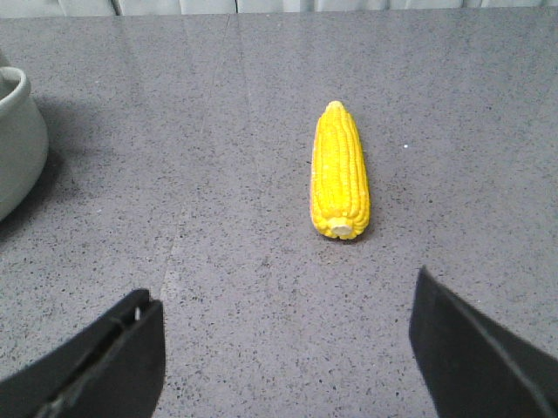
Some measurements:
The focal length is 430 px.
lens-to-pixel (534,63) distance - 22.2in
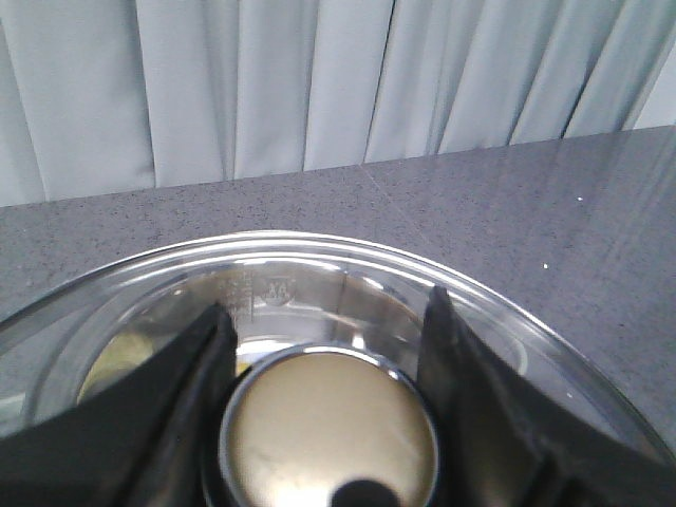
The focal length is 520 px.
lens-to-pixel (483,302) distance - 8.9in
